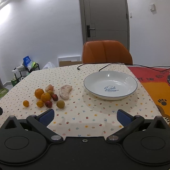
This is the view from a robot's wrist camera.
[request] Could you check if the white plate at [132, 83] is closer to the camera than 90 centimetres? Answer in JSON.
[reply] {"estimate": true}
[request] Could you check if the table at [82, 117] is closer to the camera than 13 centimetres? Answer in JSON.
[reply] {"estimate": false}
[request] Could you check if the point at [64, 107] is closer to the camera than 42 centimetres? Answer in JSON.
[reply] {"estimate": true}
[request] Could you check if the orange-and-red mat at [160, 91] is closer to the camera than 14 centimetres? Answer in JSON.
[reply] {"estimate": false}
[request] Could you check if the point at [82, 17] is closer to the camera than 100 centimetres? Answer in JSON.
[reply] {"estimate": false}
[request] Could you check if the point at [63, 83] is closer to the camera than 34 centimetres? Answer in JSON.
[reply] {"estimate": false}
